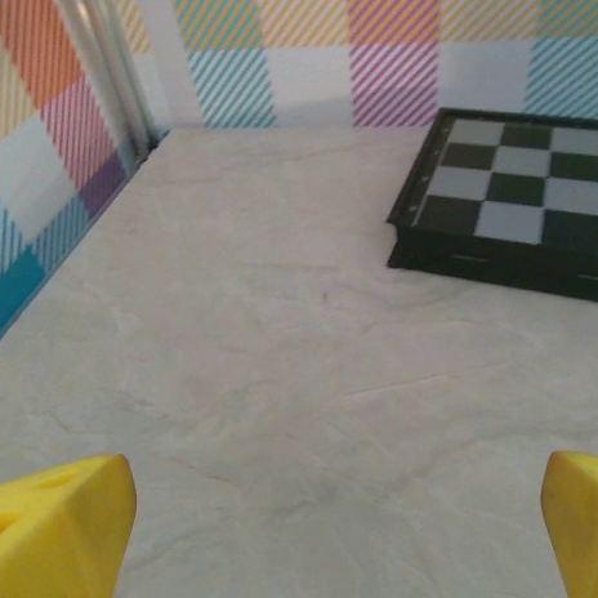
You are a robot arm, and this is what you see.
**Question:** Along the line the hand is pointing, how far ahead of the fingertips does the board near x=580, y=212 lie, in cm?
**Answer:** about 25.7 centimeters

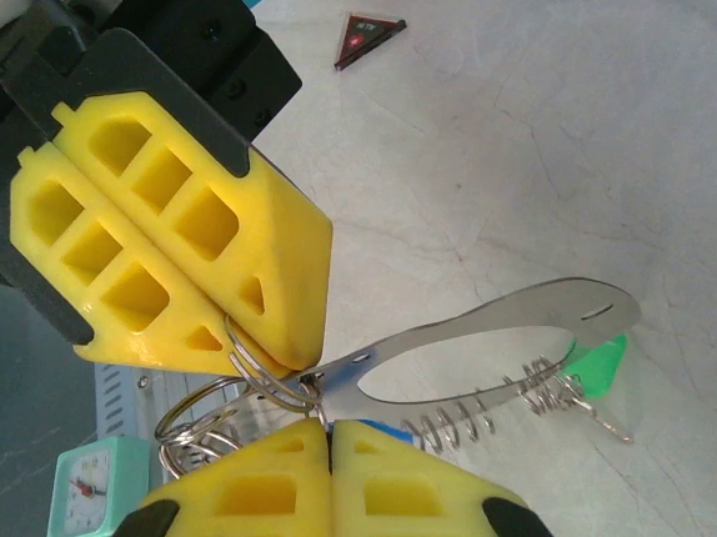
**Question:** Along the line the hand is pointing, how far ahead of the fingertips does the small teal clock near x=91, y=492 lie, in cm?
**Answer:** about 15.0 centimeters

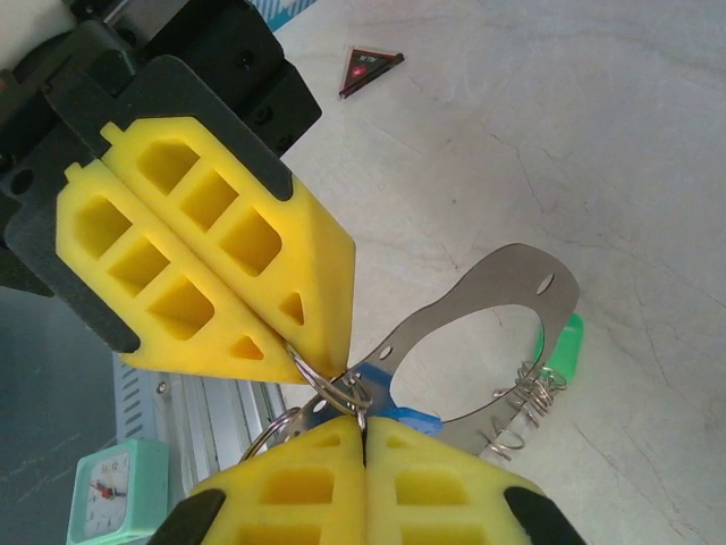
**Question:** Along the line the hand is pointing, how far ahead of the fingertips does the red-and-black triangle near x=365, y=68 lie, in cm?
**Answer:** about 40.6 centimeters

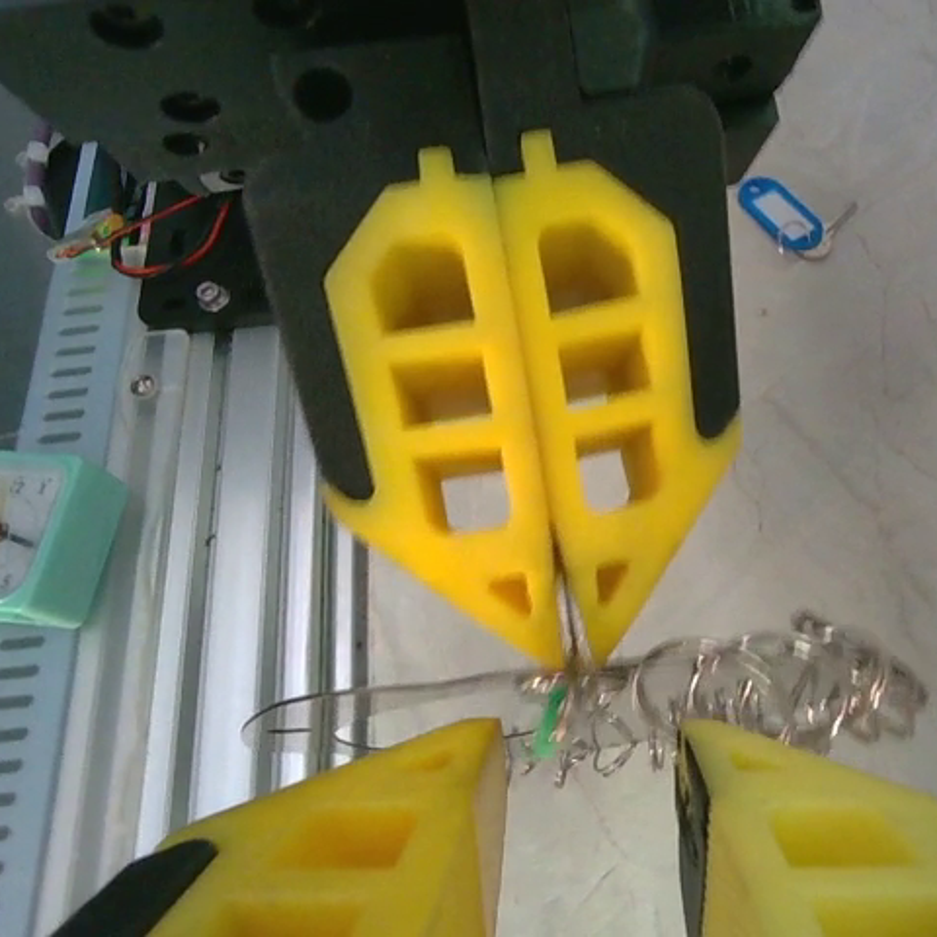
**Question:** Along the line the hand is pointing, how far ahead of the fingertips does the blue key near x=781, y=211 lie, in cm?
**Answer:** about 31.1 centimeters

